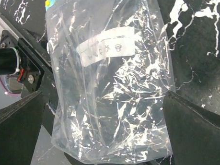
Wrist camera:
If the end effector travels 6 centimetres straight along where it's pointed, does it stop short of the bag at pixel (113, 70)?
Yes.
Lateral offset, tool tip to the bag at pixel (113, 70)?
Right by 1.5 centimetres.
